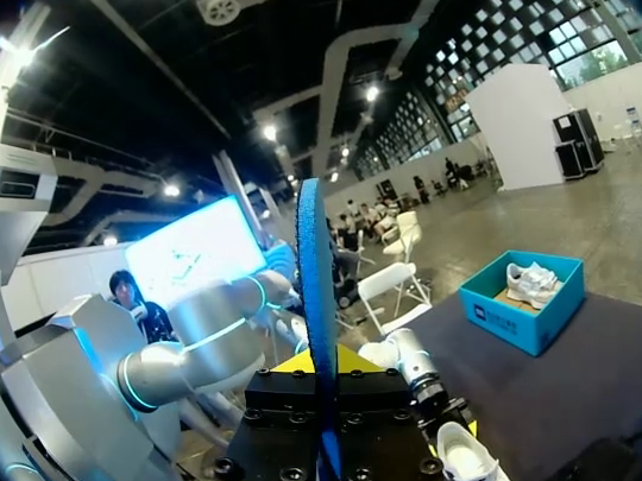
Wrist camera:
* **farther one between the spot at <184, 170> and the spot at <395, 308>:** the spot at <184, 170>
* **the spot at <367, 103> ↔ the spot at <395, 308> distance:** 6.27 metres
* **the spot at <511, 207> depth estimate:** 3.92 metres
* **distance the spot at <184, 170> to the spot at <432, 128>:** 7.09 metres
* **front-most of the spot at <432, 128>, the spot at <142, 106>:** the spot at <142, 106>
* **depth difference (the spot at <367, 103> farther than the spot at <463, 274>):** 3.91 metres
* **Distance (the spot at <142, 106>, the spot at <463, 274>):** 6.21 metres
